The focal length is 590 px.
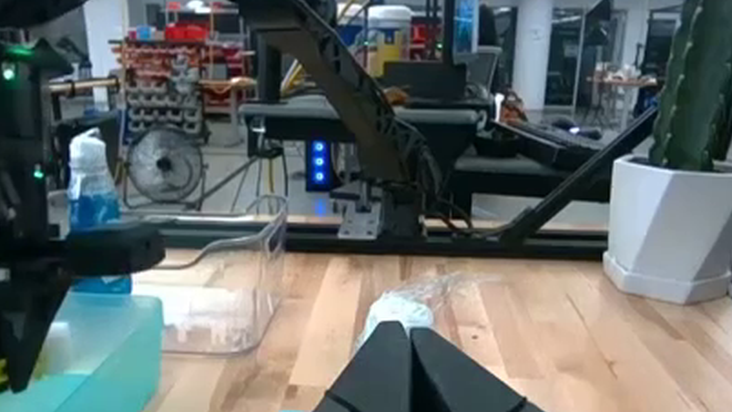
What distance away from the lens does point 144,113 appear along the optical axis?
12.978 ft

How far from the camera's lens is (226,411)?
1.441ft

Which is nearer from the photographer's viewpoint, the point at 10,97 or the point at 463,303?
the point at 10,97

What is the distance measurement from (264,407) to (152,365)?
0.306 feet

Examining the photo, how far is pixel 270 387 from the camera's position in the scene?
478mm

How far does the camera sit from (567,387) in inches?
19.20

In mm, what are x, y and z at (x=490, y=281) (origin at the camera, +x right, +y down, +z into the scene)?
(150, 92, 706)

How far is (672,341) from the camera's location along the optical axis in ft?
1.87

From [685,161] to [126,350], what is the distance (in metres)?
0.64

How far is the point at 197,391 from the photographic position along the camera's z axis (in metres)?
0.47

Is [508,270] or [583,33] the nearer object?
[508,270]

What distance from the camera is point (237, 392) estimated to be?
0.47 metres

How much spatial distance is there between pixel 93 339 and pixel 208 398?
0.10 m

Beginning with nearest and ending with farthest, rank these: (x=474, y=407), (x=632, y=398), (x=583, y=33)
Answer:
1. (x=474, y=407)
2. (x=632, y=398)
3. (x=583, y=33)

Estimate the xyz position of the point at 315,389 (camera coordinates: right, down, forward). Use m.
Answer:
(-0.041, 0.151, 0.477)

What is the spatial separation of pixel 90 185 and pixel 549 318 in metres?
0.47

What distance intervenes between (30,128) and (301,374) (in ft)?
0.93

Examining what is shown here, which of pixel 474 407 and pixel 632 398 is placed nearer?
pixel 474 407

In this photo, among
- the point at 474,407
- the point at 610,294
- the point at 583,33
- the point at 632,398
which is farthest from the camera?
the point at 583,33

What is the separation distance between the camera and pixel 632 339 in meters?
0.57

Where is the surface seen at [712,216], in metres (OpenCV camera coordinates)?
(0.382, 0.012, 0.650)

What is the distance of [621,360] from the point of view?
1.750 feet
